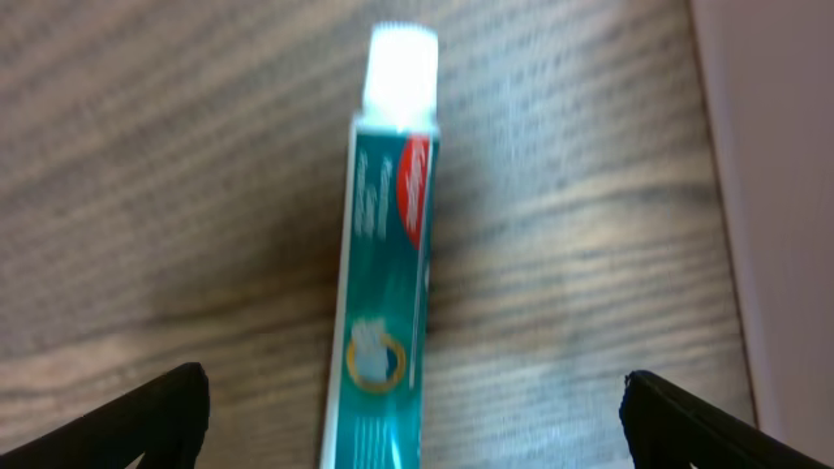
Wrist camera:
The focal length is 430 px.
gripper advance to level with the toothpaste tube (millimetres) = 5
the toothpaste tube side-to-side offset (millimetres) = left: 10
